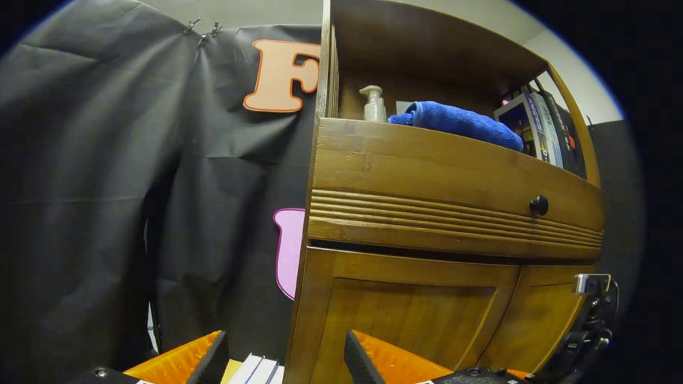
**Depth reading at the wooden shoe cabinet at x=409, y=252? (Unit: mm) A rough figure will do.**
235 millimetres

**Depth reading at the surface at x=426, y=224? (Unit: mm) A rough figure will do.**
229 millimetres

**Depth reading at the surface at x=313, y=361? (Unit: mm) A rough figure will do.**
219 millimetres

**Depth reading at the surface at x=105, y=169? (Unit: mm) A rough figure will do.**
302 millimetres

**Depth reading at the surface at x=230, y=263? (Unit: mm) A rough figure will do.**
534 millimetres

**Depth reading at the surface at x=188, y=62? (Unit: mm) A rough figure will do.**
547 millimetres

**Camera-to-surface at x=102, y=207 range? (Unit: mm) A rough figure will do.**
285 millimetres

